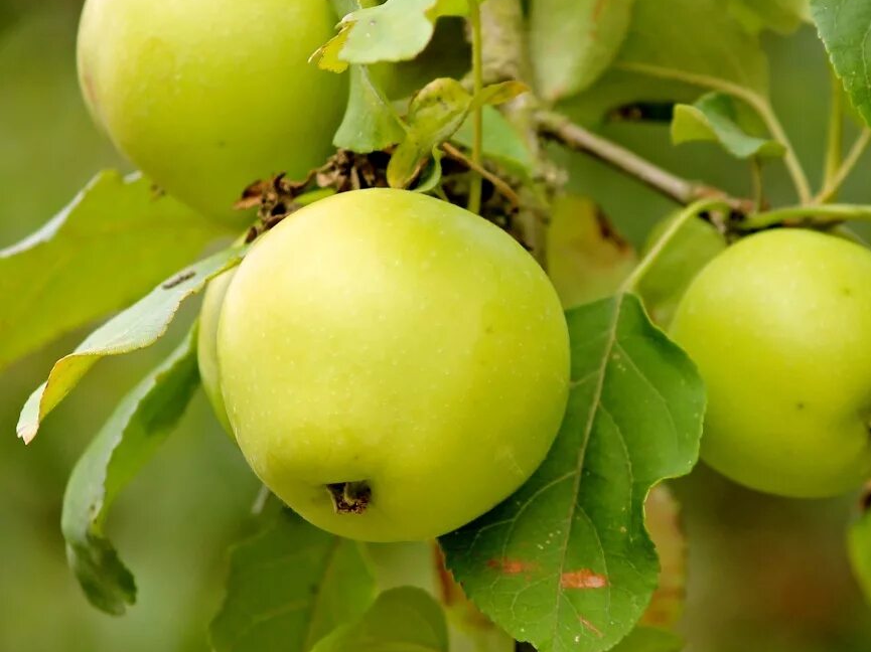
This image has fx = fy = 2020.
foreground pick, the ripe green apple seen at <391, 362> vs the spot at pixel <246, 76>: The ripe green apple seen at <391, 362>.
direct distance the green leaf seen at <587, 495>–the ripe green apple seen at <391, 362>: 64 mm.
the green leaf seen at <587, 495> depth value: 413 mm.
the spot at pixel <420, 425> camera depth: 372 mm.
depth at the spot at pixel <768, 329>: 433 mm.
range the spot at pixel <126, 437> to the spot at pixel <246, 76>: 91 mm.
camera depth of the spot at pixel <126, 437>: 461 mm.
the spot at pixel <768, 329> / the spot at pixel <420, 425> distance: 96 mm.
